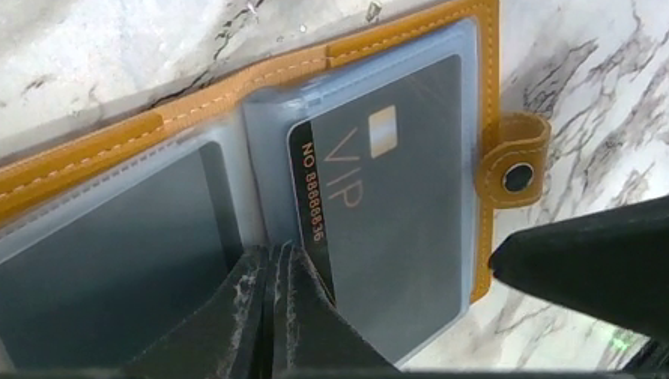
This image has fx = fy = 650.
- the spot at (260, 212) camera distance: 144 mm.
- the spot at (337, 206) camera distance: 150 mm.
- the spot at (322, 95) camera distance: 138 mm.
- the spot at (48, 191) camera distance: 115 mm.
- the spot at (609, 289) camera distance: 155 mm.
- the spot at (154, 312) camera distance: 132 mm.
